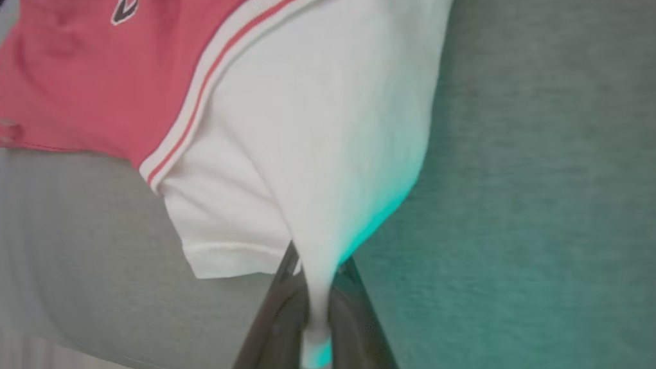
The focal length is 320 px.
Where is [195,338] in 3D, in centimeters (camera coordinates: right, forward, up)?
(-7.3, 16.5, -8.5)

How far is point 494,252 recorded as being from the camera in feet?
0.327

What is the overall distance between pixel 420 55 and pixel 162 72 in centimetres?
13.0

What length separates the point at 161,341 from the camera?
17.9 cm

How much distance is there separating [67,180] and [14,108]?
0.307ft

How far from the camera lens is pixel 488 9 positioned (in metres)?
0.103

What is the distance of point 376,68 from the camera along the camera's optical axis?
9.8cm

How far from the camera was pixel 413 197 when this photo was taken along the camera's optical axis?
0.111 m

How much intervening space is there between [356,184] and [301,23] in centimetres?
5.6

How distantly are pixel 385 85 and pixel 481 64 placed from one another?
3.2cm

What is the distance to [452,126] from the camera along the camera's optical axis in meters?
0.106

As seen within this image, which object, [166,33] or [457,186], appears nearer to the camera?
[457,186]

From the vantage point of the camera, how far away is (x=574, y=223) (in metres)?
0.091

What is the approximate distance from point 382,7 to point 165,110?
11.3 centimetres

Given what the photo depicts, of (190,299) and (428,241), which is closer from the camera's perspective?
(428,241)

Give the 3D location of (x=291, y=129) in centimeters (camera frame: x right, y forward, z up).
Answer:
(-1.2, 10.6, 1.8)

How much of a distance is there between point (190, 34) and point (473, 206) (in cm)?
14.1

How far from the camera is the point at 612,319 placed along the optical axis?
0.086 m

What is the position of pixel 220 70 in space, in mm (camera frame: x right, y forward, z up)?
(-41, 120, 43)

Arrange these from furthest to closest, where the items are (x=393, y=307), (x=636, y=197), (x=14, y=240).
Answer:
(x=14, y=240)
(x=393, y=307)
(x=636, y=197)

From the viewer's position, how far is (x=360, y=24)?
0.326 feet

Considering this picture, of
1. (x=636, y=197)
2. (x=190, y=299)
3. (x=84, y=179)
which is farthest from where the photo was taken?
(x=84, y=179)

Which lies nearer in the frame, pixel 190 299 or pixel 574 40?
pixel 574 40
